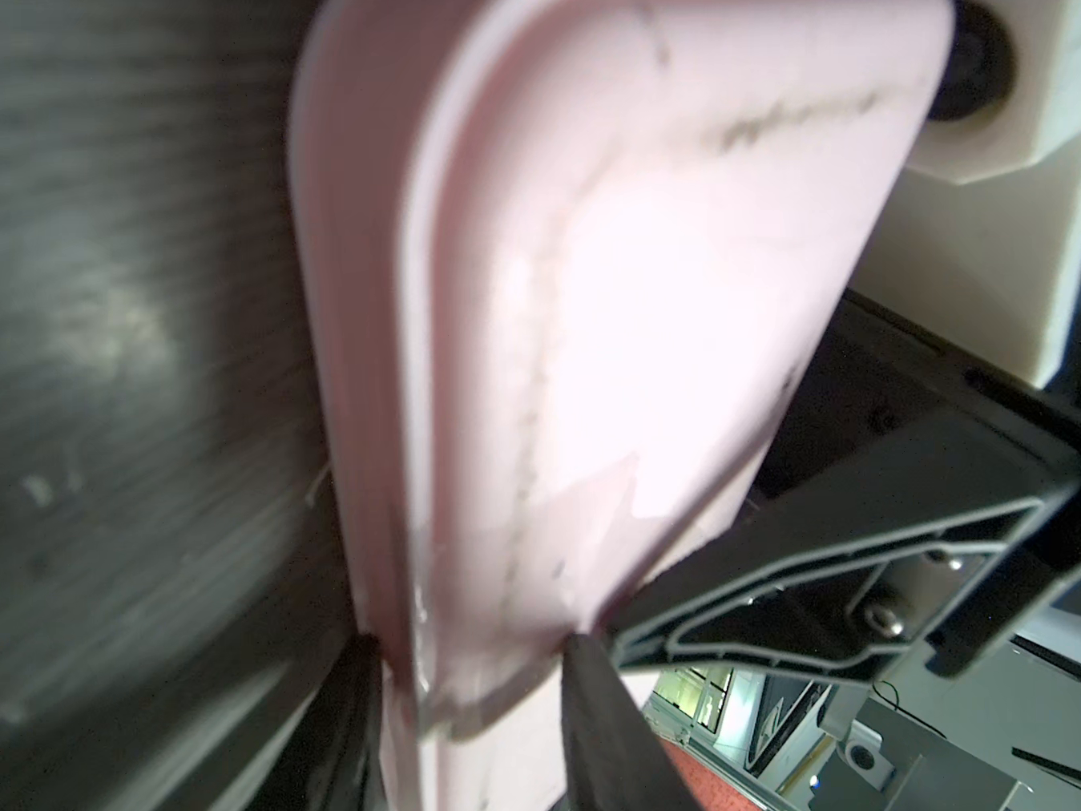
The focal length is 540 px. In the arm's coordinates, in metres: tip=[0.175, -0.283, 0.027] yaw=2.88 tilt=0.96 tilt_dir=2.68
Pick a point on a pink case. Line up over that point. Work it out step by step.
Pink case: at (603, 131)
Going straight down, the gripper lands at: (459, 675)
Offset right in the image ≈ 0.007 m
Offset up in the image ≈ 0.085 m
Image right, in the arm's axes = (cos(yaw), sin(yaw)) = (cos(2.88), sin(2.88)) = (-0.966, 0.259)
Image up, in the arm's axes = (-sin(yaw), cos(yaw)) = (-0.259, -0.966)
Move = offset right * image right + offset up * image up = 0.007 * (-0.966, 0.259) + 0.085 * (-0.259, -0.966) = (-0.029, -0.080) m
New position = tip + move = (0.175, -0.283) + (-0.029, -0.080) = (0.146, -0.363) m
Length of the move = sqrt((-0.029)^2 + (-0.080)^2) = 0.085 m
Already lined up (within 0.02 m)? 0.085 >= 0.02, so no
